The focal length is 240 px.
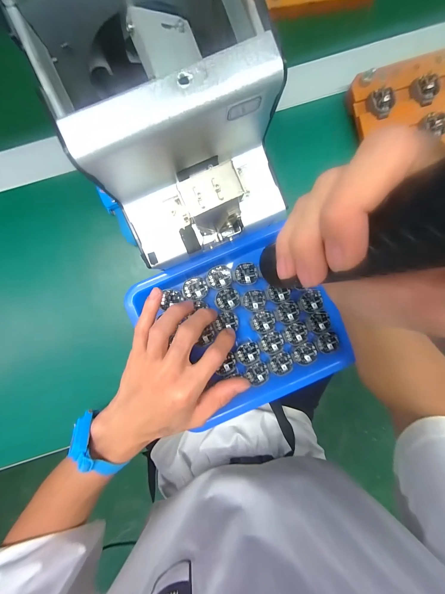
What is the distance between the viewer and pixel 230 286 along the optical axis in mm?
262

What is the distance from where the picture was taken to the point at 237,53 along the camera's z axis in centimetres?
12.1

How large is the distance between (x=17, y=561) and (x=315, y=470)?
31.7 centimetres

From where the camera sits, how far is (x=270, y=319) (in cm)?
26.6

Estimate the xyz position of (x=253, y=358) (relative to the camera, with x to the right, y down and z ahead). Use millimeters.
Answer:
(35, 69, 268)

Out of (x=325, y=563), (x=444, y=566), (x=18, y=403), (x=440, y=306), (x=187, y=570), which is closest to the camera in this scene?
(x=440, y=306)

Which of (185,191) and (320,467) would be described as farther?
(320,467)

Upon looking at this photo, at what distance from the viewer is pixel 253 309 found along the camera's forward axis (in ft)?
0.866

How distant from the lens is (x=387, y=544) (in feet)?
0.637

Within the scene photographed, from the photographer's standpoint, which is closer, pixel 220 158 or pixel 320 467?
pixel 220 158

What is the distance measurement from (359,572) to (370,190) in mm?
276

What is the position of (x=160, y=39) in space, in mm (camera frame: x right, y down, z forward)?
(-36, -148, 137)

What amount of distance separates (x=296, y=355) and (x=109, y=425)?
20.4cm

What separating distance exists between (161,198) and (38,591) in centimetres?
35.5

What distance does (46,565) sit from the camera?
227mm

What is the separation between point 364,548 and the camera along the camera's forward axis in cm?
19.7

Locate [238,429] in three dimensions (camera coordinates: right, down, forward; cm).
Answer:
(3.0, 24.4, 43.9)

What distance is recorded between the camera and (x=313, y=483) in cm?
26.5

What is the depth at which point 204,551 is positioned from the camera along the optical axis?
23.4 centimetres

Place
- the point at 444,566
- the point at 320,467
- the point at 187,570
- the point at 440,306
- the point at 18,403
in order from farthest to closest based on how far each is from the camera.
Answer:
the point at 18,403 > the point at 320,467 > the point at 187,570 > the point at 444,566 > the point at 440,306

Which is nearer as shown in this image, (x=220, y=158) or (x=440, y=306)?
(x=440, y=306)

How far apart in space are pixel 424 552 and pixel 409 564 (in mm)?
15

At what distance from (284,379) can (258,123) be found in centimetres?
24.5
